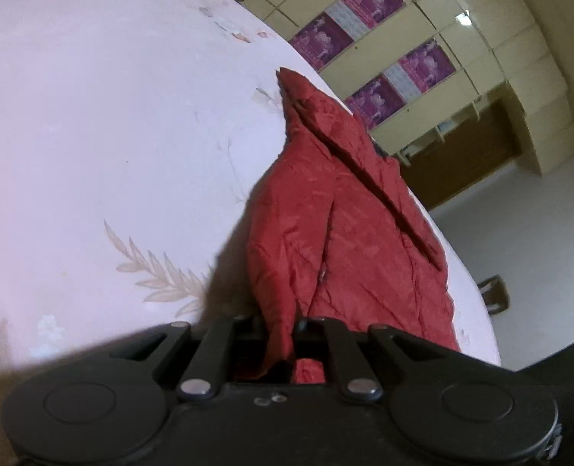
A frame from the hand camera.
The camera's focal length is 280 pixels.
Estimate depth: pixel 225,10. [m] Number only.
0.372

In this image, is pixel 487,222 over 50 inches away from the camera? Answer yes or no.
yes

